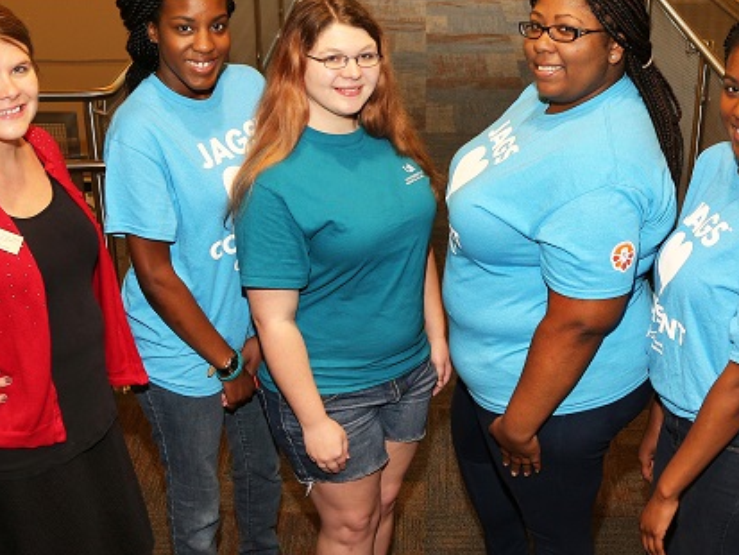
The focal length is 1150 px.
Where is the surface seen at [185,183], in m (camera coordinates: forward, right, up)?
(2.32, -0.36, 0.19)

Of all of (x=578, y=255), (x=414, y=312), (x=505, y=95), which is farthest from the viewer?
(x=505, y=95)

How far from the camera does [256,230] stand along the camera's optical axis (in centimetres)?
213

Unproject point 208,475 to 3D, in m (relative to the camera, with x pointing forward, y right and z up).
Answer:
(2.58, -0.35, -0.44)

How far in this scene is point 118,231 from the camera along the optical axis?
2.29 meters

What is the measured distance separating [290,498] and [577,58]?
1.80 metres

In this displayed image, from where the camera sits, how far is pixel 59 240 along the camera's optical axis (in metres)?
2.09

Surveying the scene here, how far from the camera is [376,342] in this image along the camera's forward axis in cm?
231

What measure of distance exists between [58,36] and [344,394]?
246 inches

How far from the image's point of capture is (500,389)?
2.31 metres

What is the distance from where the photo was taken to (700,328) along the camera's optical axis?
200 centimetres

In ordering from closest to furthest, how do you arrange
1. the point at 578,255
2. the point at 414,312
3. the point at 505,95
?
1. the point at 578,255
2. the point at 414,312
3. the point at 505,95

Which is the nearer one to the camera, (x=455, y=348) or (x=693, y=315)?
(x=693, y=315)

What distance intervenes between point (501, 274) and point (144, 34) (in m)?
0.93

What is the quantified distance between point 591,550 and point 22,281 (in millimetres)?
1297

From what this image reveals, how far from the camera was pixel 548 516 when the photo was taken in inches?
93.7

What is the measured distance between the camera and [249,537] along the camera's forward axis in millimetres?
2956

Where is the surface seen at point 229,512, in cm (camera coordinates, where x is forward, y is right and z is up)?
(336, -40, -68)

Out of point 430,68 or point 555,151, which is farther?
point 430,68

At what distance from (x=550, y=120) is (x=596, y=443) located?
0.65 meters

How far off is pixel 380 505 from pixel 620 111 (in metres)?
1.03

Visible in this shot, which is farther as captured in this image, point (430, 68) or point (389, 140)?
point (430, 68)

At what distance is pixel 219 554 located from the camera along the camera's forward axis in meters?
3.20
